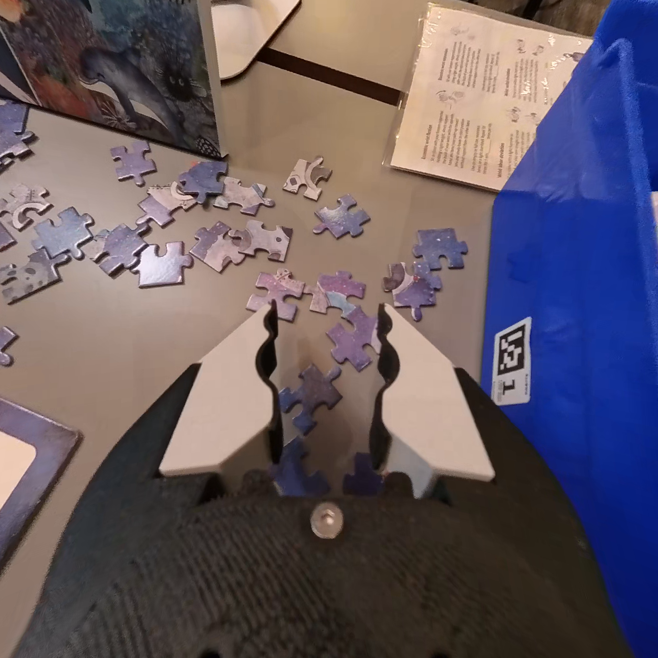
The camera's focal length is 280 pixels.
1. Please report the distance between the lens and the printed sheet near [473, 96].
Roughly 0.241 m from the viewpoint.
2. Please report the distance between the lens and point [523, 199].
Roughly 0.158 m from the viewpoint.
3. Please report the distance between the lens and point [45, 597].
Roughly 0.043 m from the viewpoint.
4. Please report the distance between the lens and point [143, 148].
Roughly 0.210 m from the viewpoint.
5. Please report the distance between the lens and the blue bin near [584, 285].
Roughly 0.095 m from the viewpoint.
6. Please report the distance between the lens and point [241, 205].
Roughly 0.198 m from the viewpoint.
